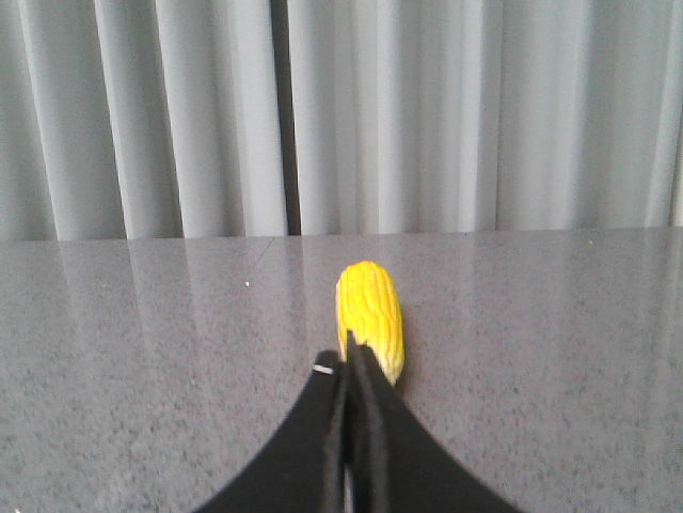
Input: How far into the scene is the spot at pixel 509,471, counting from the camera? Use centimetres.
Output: 27.4
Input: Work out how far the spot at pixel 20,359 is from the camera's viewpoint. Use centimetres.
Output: 41.7
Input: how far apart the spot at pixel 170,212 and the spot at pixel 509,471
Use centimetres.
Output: 65.6
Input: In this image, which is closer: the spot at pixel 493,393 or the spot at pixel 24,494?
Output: spot at pixel 24,494
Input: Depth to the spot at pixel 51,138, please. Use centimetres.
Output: 74.9
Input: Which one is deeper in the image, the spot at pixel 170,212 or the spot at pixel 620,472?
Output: spot at pixel 170,212
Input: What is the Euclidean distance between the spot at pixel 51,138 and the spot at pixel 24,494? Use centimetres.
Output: 60.2
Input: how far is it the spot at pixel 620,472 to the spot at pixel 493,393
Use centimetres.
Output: 8.8
